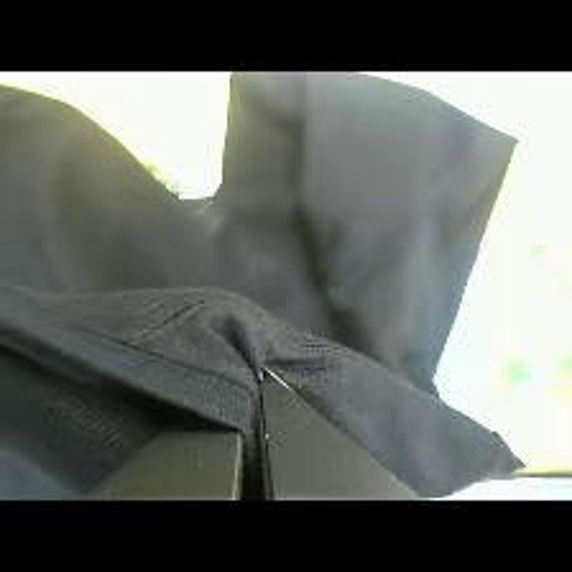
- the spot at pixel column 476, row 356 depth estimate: 0.355 metres
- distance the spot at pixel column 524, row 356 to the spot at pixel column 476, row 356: 0.029 metres
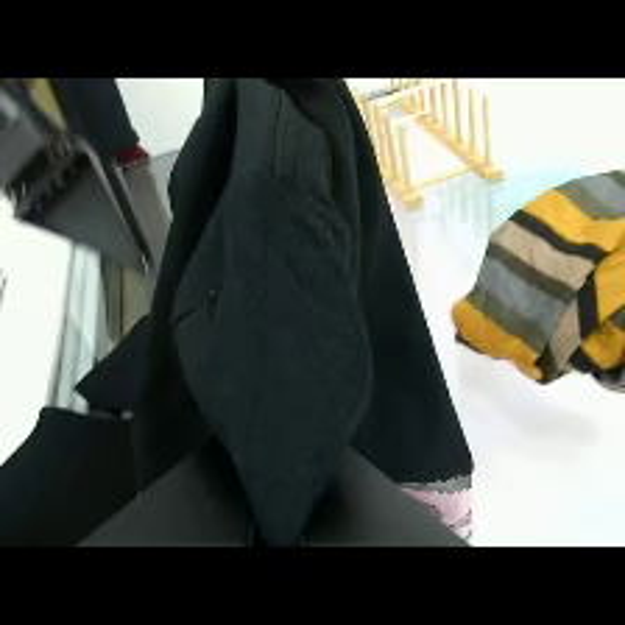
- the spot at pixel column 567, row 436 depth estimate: 0.461 metres
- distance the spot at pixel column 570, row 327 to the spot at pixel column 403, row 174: 0.398 metres
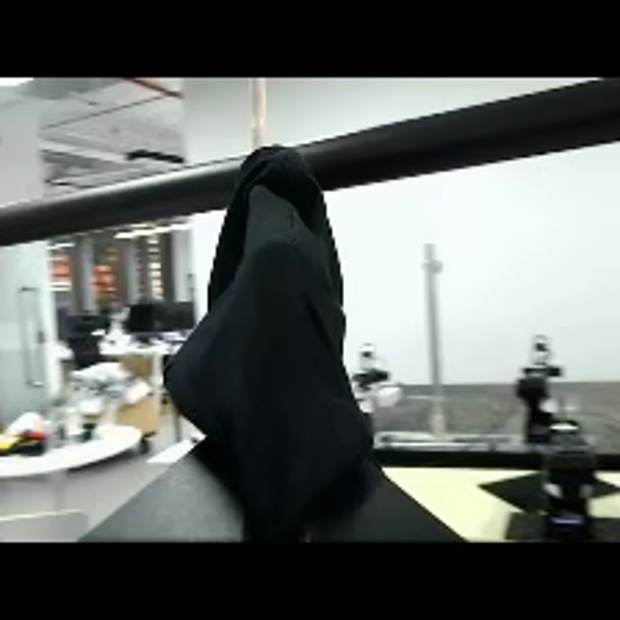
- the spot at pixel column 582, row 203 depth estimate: 3.012 metres
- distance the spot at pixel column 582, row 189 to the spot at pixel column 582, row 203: 0.065 metres
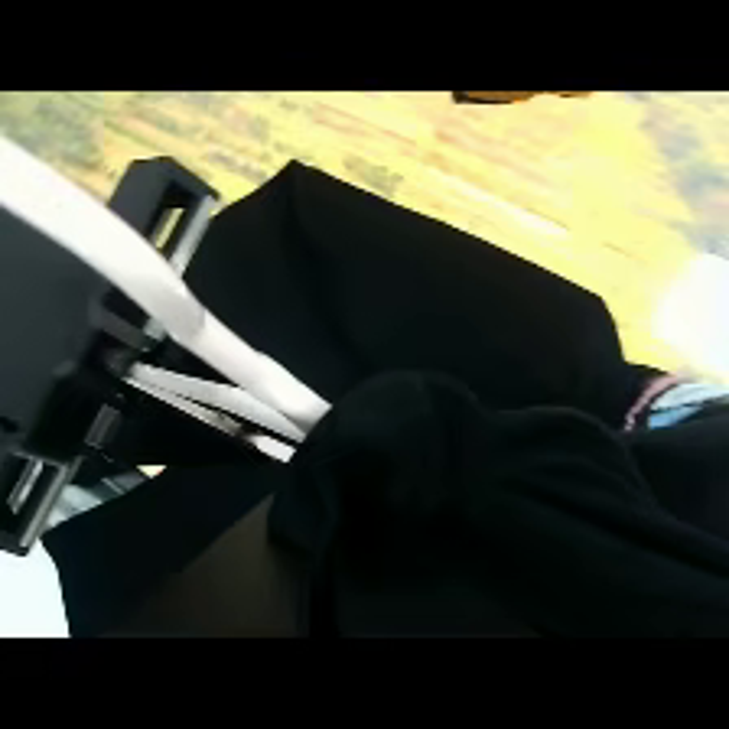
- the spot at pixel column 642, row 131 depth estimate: 0.453 metres
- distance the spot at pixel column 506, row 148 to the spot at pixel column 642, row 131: 0.080 metres
